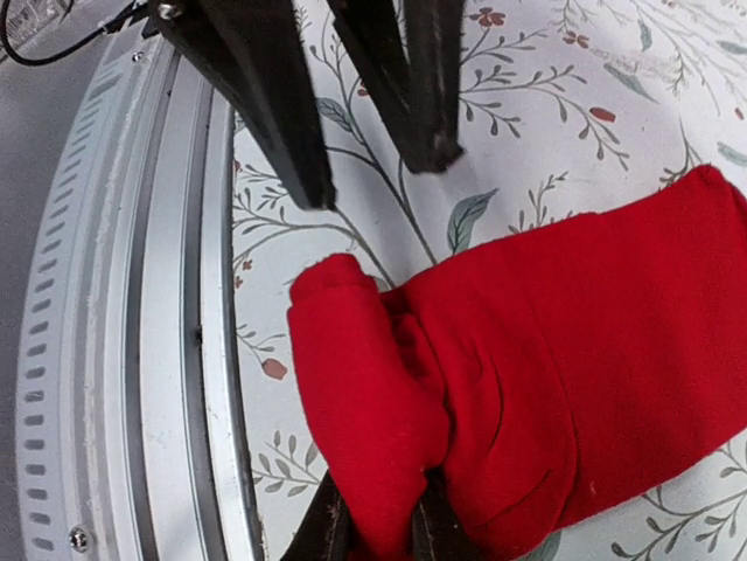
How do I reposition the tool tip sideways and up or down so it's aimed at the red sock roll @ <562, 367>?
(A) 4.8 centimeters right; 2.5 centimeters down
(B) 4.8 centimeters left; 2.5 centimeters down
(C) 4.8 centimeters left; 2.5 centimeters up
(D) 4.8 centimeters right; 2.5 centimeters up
D
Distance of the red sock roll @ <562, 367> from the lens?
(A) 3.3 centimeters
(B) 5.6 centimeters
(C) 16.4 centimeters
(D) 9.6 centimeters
D
